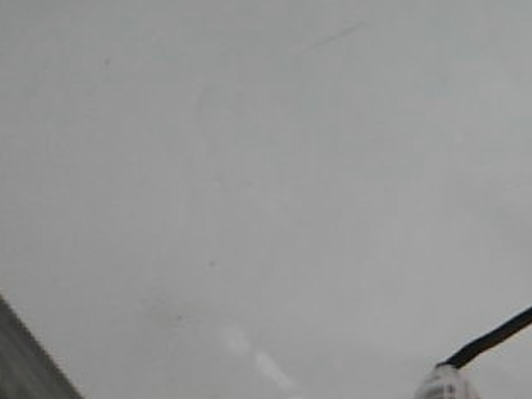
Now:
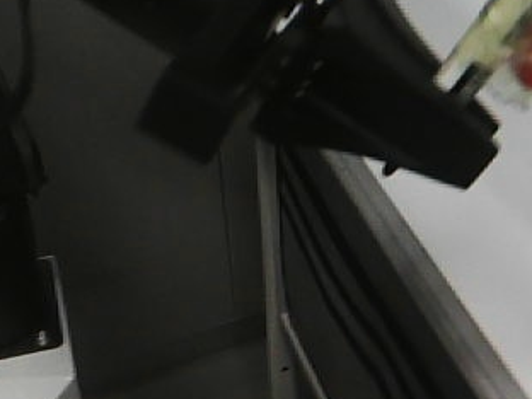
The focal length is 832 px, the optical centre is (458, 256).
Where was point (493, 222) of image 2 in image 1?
[56, 171]
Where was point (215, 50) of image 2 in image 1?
moved
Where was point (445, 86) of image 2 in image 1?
moved
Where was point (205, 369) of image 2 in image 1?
out of view
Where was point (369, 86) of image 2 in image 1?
moved
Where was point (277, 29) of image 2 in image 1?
moved
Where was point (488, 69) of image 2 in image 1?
moved
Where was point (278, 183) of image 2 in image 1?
out of view
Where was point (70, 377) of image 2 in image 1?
out of view
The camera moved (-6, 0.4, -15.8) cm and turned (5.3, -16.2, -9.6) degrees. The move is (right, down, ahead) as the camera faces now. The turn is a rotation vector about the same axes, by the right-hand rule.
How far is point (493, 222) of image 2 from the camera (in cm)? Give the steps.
In image 1: (56, 171)
Lens distortion: small
Without the rotation = (56, 171) rotated by (-5.3, 16.2, 9.6) degrees = (330, 211)
Disparity in x = 330 - 493 = -163 px
Pixels from centre = 330 - 458 = -128 px
Depth = (focal length × move right - pixels from centre × move ahead) / disparity = (832 × (-6) - (-128) × (-15.8)) / (-163) = (-4992 - 2022.4) / (-163) = -7014.4 / (-163) = 43.0 cm
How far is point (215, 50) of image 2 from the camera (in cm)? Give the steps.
In image 1: it moved, so can't triangulate
Estimated depth ≈ 20.2 cm
